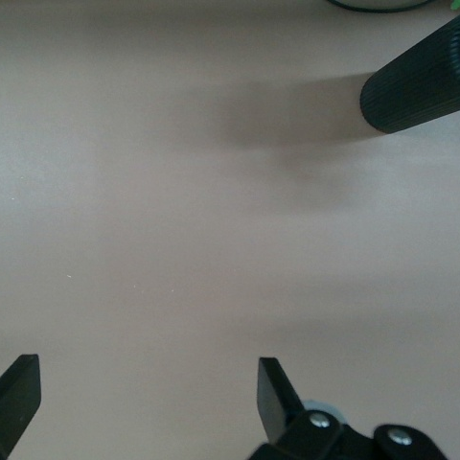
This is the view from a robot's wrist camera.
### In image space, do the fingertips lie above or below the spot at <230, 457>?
above

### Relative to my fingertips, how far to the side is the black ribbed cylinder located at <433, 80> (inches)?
11.7 inches to the right

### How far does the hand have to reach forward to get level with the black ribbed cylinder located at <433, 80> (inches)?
10.4 inches

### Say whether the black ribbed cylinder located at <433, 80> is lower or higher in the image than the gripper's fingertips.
higher

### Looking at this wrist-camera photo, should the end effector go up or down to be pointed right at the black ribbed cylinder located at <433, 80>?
up

